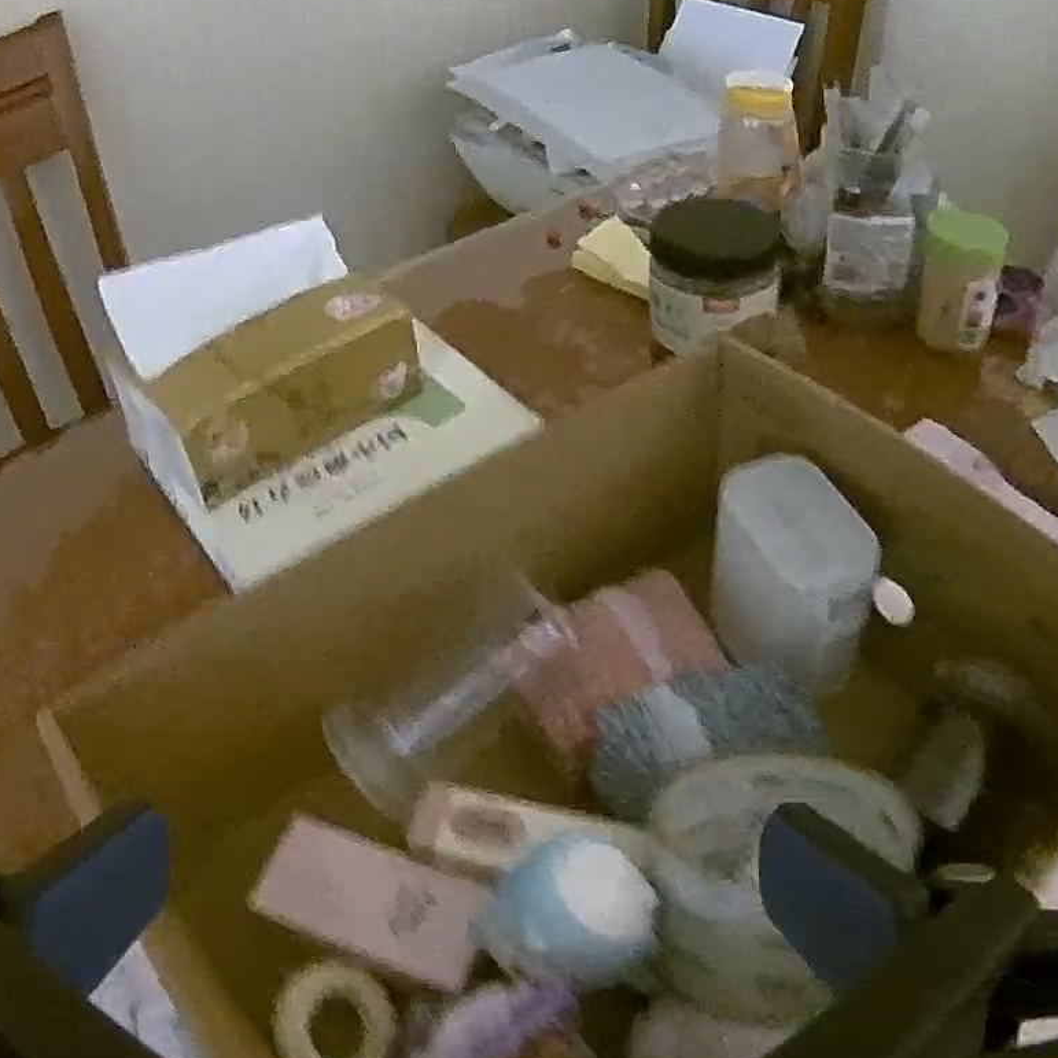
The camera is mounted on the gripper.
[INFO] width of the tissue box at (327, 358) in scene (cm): 7.0
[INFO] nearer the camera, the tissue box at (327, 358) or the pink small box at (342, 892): pink small box
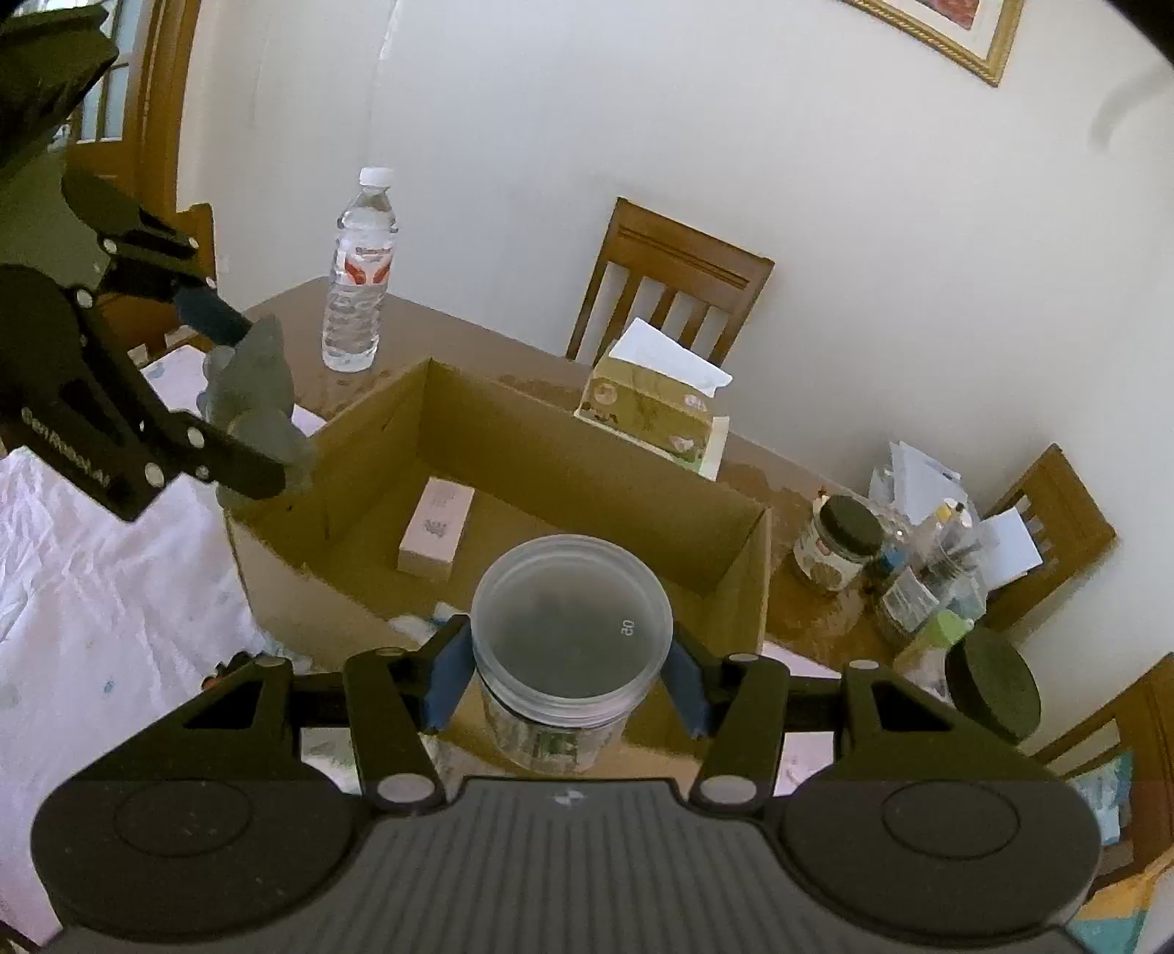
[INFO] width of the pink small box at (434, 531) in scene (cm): 3.9
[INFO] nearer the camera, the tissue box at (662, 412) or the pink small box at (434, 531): pink small box
